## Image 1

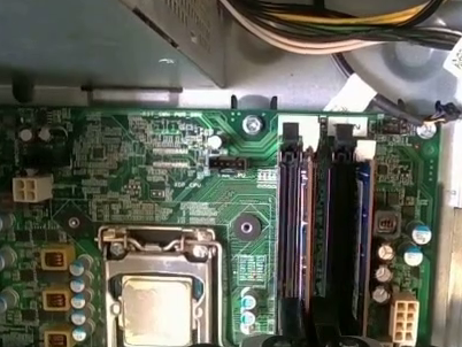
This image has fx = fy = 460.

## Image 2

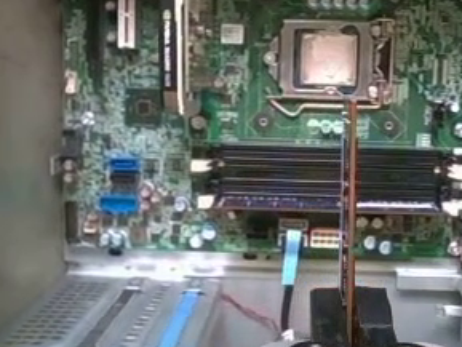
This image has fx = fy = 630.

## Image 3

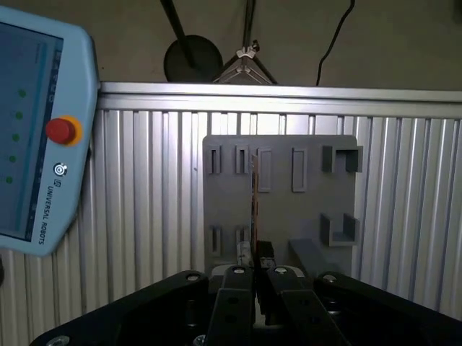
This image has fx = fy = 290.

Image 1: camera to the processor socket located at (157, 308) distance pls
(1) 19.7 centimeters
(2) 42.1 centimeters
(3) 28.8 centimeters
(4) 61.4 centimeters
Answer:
(1) 19.7 centimeters
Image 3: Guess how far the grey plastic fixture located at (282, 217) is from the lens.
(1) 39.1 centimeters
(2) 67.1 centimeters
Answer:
(1) 39.1 centimeters
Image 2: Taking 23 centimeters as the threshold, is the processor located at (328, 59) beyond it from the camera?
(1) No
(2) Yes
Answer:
(2) Yes
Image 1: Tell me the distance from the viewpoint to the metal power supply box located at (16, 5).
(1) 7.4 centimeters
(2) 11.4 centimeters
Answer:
(1) 7.4 centimeters
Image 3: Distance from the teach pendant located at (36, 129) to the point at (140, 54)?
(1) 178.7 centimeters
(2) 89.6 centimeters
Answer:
(2) 89.6 centimeters
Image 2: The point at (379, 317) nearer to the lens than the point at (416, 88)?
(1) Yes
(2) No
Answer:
(1) Yes
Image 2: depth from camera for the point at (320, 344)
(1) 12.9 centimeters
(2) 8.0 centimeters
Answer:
(1) 12.9 centimeters
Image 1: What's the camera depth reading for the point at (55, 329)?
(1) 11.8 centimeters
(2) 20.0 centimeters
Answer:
(2) 20.0 centimeters
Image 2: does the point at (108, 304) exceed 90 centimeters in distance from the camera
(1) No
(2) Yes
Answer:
(1) No
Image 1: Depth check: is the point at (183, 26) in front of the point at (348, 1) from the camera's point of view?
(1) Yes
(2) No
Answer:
(1) Yes
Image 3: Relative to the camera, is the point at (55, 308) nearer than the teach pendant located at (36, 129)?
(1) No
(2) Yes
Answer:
(1) No
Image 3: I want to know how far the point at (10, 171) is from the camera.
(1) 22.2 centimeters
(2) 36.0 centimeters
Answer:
(2) 36.0 centimeters
